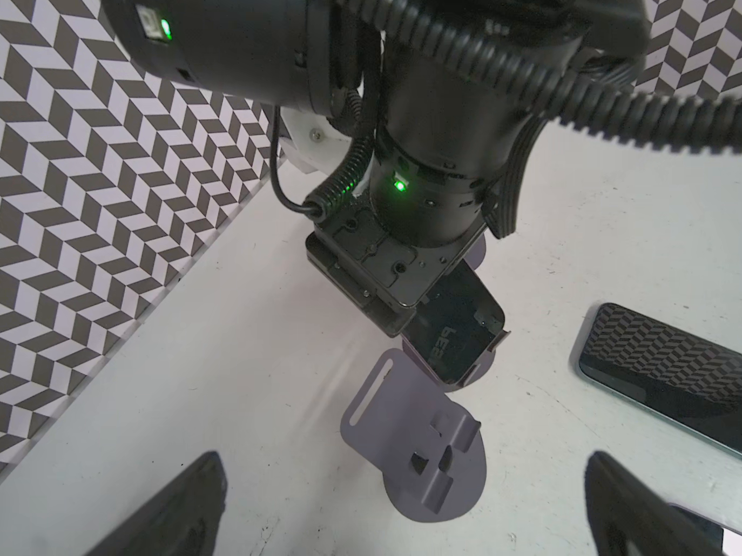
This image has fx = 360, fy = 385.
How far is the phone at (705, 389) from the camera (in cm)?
27.5
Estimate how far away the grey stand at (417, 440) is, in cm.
22.2
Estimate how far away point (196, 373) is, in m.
0.39
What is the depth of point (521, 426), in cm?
28.8
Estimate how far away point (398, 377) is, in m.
0.23
